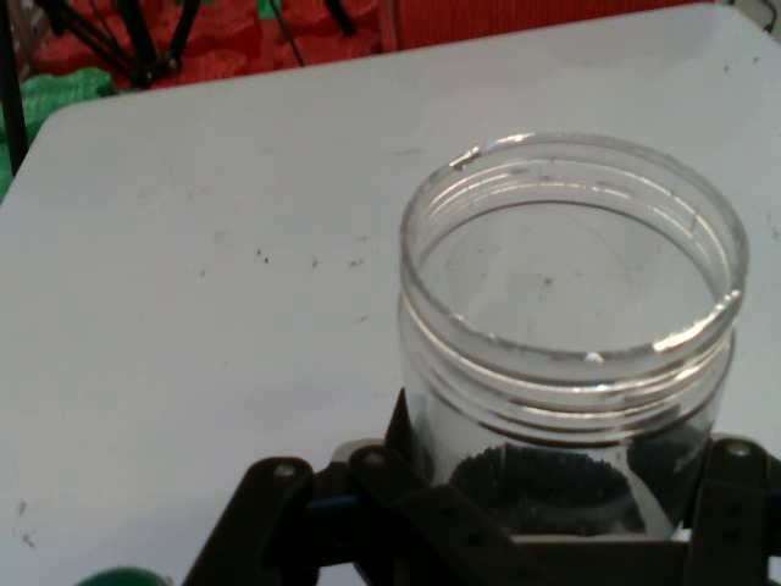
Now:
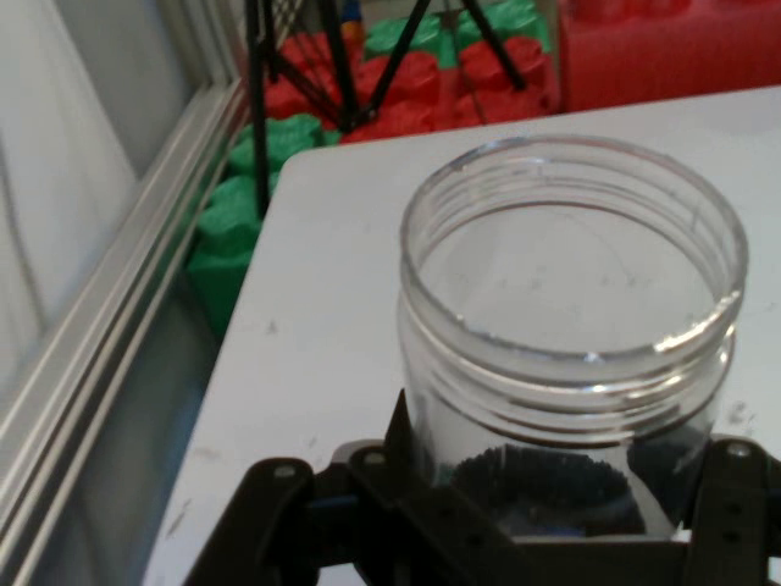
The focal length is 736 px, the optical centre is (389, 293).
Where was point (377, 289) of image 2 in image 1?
[152, 271]
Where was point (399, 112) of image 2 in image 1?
[208, 62]
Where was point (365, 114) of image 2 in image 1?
[164, 64]
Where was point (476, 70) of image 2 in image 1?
[300, 15]
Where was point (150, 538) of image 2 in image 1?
out of view
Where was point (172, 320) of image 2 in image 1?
out of view
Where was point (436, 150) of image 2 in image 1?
[242, 97]
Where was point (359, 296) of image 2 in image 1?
[126, 281]
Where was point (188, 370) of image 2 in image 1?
out of view
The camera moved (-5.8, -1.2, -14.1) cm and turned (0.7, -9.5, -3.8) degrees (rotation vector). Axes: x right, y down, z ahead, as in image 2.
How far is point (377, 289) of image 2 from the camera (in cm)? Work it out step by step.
In image 1: (152, 271)
Lens distortion: small
Without the rotation = (152, 271) rotated by (-0.7, 9.5, 3.8) degrees = (283, 270)
Shift in x = 283 - 377 = -94 px
Pixels from centre = 283 - 389 = -106 px
Depth = (focal length × move right - pixels from centre × move ahead) / shift = (736 × (-5.8) - (-106) × (-14.1)) / (-94) = (-4268.8 - 1494.6) / (-94) = -5763.4 / (-94) = 61.3 cm
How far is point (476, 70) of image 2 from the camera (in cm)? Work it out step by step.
In image 1: (300, 15)
Lens distortion: small
Without the rotation = (300, 15) rotated by (-0.7, 9.5, 3.8) degrees = (441, 25)
Shift in y = 25 - 70 = -45 px
Pixels from centre = 25 - 293 = -268 px
Depth = (focal length × move down - pixels from centre × move ahead) / shift = (736 × (-1.2) - (-268) × (-14.1)) / (-45) = (-883.2 - 3778.8) / (-45) = -4662 / (-45) = 103.6 cm
